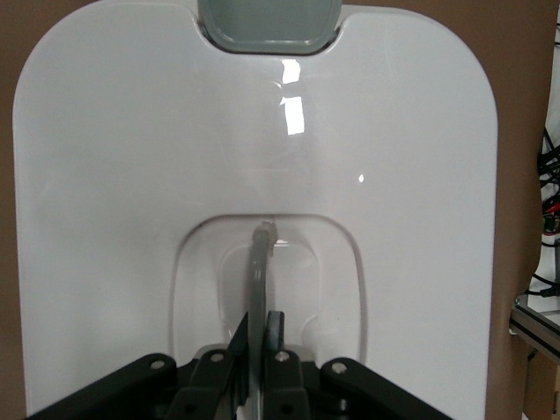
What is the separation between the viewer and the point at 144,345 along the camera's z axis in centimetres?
16.4

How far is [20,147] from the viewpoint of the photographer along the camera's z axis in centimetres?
14.9

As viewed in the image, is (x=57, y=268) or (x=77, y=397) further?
(x=57, y=268)

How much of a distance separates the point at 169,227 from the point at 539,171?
65.9 cm

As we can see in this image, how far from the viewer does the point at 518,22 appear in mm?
520

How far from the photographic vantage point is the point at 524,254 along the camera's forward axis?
23.90 inches

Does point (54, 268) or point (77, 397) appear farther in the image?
point (54, 268)

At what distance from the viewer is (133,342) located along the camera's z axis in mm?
163

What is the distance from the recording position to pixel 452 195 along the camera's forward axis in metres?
0.166

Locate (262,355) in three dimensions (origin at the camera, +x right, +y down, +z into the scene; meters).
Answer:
(-0.007, 0.056, 0.131)

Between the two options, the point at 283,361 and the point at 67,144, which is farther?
the point at 67,144

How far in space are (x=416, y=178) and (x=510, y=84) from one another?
0.516 meters

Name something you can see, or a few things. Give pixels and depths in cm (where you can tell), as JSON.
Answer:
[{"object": "lid", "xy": [131, 175], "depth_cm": 15.4}, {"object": "clear handle", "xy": [260, 264]}]

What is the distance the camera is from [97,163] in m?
0.153

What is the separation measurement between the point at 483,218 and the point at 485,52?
0.485m

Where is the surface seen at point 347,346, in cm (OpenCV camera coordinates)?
(3.3, 6.8, 16.8)

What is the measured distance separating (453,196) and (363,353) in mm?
89

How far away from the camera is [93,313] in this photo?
0.159 metres
